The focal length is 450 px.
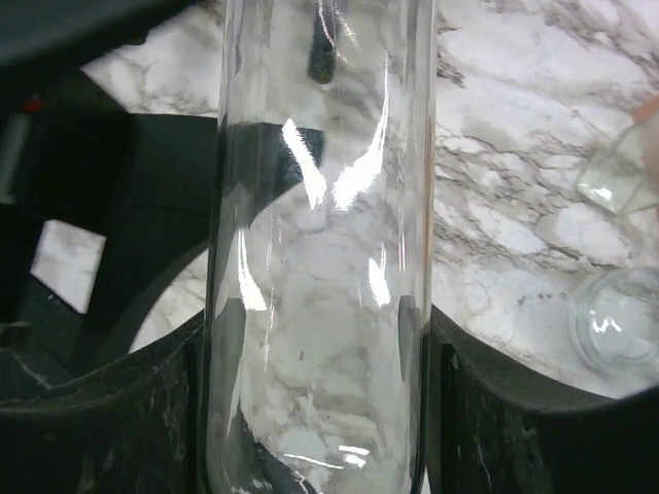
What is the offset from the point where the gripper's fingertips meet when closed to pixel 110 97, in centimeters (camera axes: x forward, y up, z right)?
(1.4, 7.4, -7.7)

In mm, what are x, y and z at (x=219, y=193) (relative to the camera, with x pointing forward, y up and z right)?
(109, 13, -26)

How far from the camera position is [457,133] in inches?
15.91

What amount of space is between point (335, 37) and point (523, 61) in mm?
375

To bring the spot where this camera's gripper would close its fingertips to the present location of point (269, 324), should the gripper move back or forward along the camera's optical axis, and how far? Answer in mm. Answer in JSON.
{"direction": "back", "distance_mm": 52}

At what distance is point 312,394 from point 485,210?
0.339 metres

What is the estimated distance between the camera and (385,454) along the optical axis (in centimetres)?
9.6

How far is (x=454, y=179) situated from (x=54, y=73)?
365mm

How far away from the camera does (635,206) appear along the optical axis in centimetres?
38.4

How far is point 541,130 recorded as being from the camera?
400 mm

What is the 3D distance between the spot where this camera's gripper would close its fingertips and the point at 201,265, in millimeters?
279

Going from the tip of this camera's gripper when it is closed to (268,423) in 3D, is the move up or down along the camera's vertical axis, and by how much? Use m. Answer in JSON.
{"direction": "down", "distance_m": 0.018}

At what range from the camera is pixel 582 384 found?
0.376 m

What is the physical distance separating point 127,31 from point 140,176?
104mm

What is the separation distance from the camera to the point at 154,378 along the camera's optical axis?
82mm

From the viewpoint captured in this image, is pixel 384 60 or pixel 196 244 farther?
pixel 196 244

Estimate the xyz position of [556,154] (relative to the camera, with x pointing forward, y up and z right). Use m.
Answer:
(0.397, 0.083, 0.205)

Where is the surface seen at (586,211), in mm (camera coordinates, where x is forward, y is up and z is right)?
(391, 32, 229)

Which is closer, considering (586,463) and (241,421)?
(586,463)

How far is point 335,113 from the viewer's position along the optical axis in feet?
0.331

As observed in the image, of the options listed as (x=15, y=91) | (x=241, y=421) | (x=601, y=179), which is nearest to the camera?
(x=15, y=91)

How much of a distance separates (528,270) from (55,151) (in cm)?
36.4

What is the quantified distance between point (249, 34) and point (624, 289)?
0.381m

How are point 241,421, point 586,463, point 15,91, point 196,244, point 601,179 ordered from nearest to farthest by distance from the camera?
point 586,463 < point 15,91 < point 241,421 < point 196,244 < point 601,179

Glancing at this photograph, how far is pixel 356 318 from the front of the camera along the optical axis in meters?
0.098

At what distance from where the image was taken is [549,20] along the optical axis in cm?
41.0
